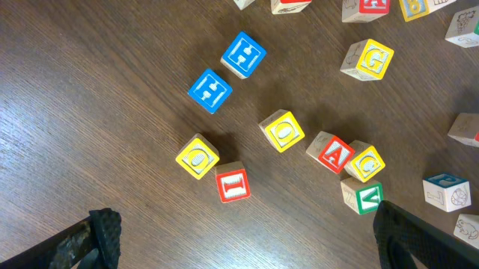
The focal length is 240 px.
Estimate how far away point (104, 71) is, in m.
0.236
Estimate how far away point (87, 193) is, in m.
0.252
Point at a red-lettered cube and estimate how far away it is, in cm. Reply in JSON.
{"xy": [328, 149], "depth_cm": 24.3}
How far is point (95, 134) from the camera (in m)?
0.244
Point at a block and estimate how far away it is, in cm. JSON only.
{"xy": [280, 127], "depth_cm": 23.4}
